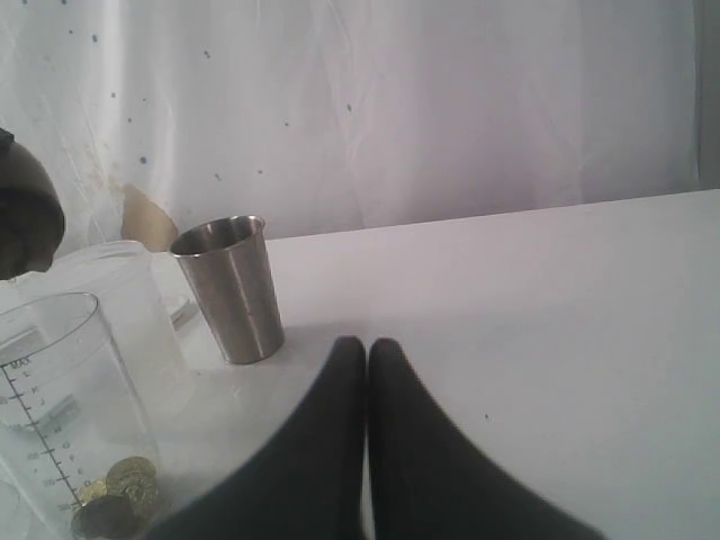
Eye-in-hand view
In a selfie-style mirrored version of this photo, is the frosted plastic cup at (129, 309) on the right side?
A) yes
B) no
A
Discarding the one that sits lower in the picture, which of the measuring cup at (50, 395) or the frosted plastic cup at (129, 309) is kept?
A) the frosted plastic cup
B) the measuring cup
A
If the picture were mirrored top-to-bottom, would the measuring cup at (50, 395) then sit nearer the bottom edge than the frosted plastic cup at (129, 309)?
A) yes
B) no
B
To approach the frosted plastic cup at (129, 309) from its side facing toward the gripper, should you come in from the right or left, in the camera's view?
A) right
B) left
A
